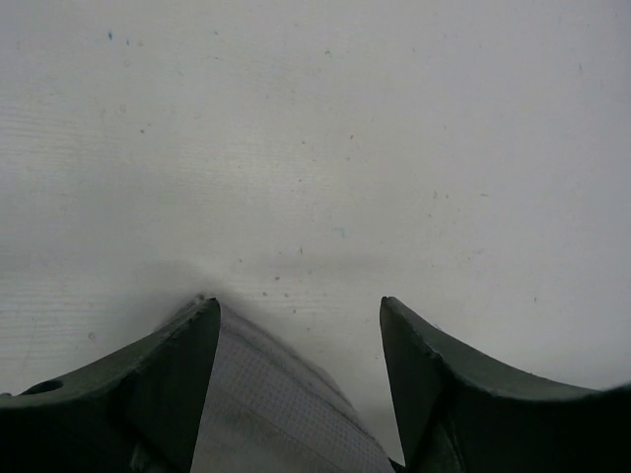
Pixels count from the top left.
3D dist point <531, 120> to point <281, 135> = 11.3 inches.
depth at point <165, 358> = 3.7 inches.
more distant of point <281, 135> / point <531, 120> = Point <531, 120>.
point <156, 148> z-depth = 10.6 inches.
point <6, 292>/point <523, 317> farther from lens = Point <523, 317>.
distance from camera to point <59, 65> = 9.5 inches.
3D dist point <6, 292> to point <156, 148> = 5.2 inches.
